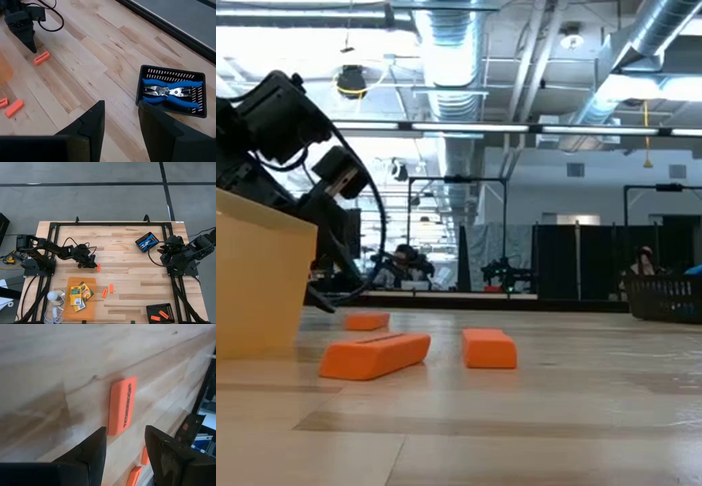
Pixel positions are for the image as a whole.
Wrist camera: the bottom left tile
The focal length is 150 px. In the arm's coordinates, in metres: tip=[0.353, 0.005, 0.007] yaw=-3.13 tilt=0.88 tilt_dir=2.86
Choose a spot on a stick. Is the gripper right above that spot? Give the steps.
Stick: at (122, 406)
Going straight down, the gripper lands at: (112, 423)
Error right in the image ≈ 0.010 m
Error up in the image ≈ 0.013 m
Image right, in the arm's axes = (cos(yaw), sin(yaw)) = (cos(-3.13), sin(-3.13)) = (-1.000, -0.012)
Image up, in the arm's axes = (-sin(yaw), cos(yaw)) = (0.012, -1.000)
Move = error right · image right + error up · image up = 0.010 · (-1.000, -0.012) + 0.013 · (0.012, -1.000) = (-0.010, -0.013) m
Goal = tip + move = (0.353, 0.005) + (-0.010, -0.013) = (0.343, -0.008) m
Length of the move = √((-0.010)² + (-0.013)²) = 0.016 m
Lined up (within 0.02 m)? 0.016 < 0.02, so yes
